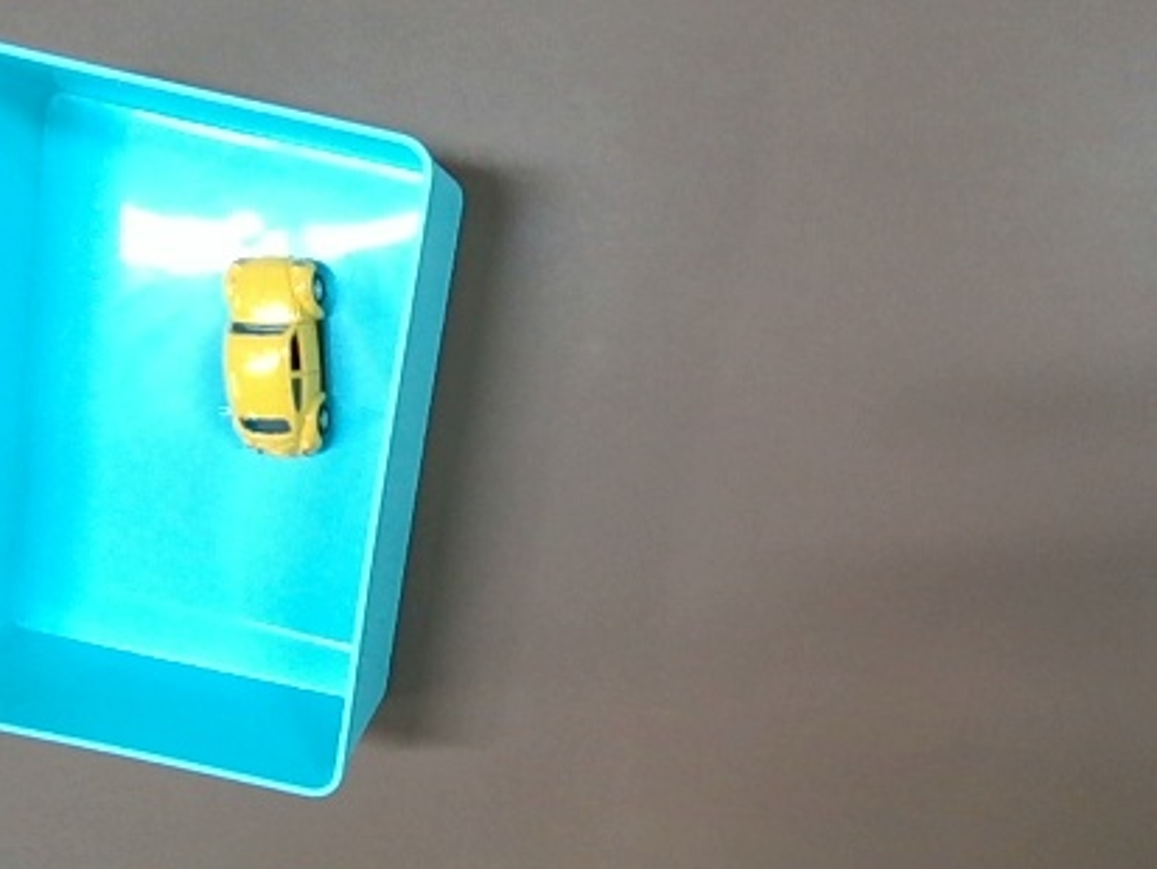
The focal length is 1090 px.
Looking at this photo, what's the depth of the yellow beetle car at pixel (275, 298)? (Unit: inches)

21.9 in

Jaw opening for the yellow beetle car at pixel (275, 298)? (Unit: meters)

0.046 m

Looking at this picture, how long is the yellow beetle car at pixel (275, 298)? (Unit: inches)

4.1 in

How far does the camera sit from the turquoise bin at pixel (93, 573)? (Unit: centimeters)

62.0 cm

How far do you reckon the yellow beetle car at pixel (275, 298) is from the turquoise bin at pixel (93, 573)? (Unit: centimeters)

20.5 cm

